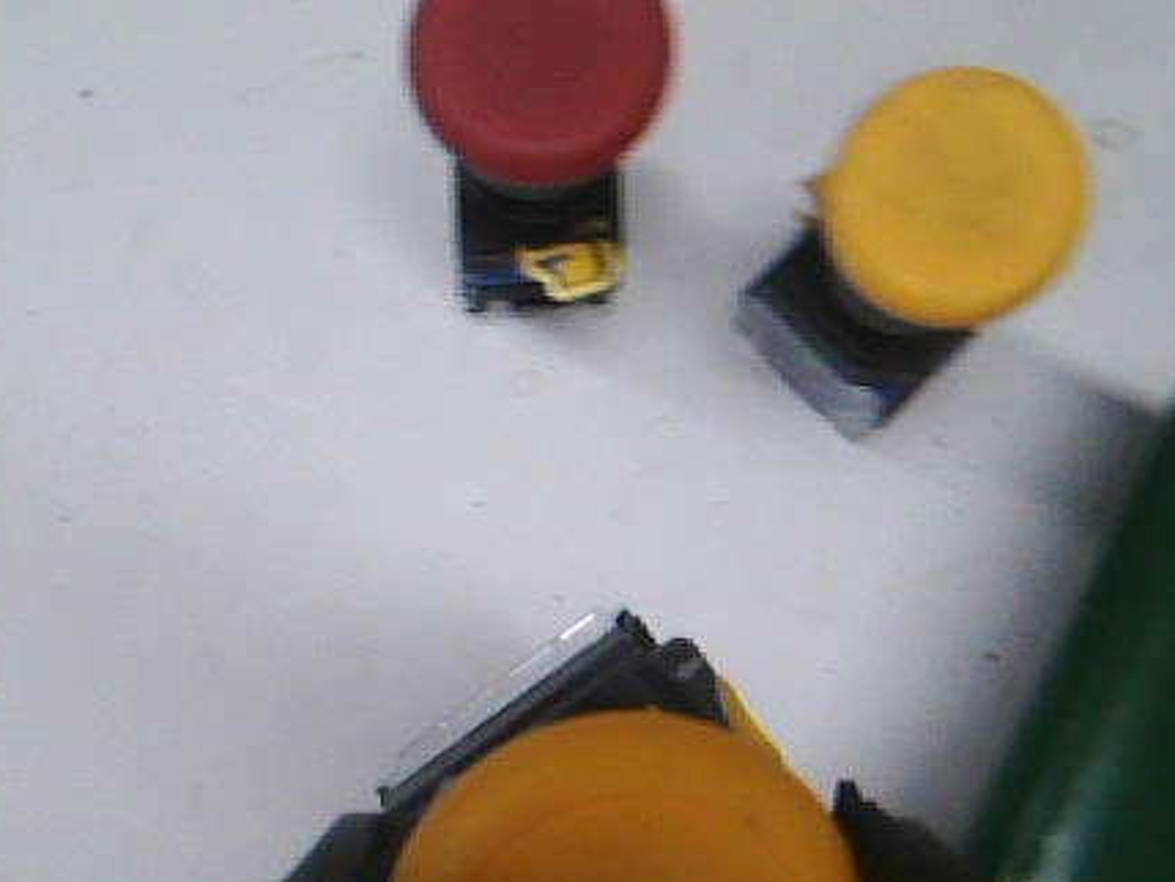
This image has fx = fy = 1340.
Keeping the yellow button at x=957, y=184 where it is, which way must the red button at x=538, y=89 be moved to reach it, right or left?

right

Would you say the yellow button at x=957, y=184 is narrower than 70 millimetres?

Yes.

